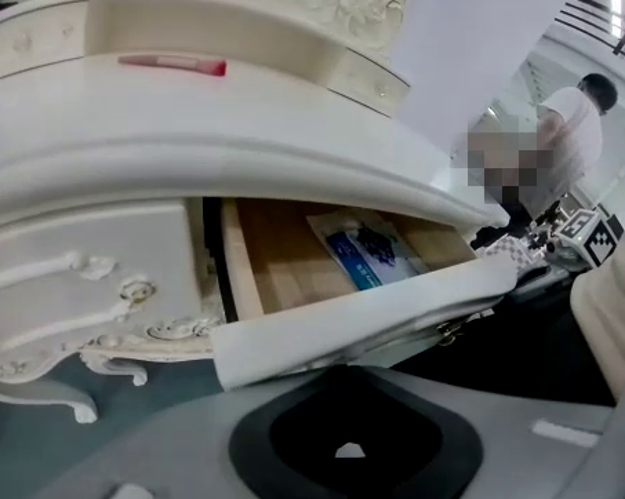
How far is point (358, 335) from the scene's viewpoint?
3.80 inches

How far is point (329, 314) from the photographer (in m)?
0.100

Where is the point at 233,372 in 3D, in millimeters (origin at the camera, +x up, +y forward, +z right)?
(-53, 81, -36)

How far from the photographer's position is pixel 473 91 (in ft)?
1.613

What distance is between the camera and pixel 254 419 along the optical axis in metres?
0.059

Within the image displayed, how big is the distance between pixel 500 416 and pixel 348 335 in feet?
0.239

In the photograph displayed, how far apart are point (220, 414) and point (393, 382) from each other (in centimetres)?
7.1

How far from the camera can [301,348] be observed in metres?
0.092

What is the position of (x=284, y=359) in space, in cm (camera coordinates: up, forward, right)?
(-5.0, 8.8, -1.4)

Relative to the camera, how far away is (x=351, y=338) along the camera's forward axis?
9.6 centimetres

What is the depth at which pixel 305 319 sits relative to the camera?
0.324 feet

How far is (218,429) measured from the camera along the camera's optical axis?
0.054 m

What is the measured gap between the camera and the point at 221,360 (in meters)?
0.083

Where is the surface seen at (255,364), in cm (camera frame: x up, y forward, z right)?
(-5.1, 8.5, -2.7)

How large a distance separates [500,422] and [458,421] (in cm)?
1.4
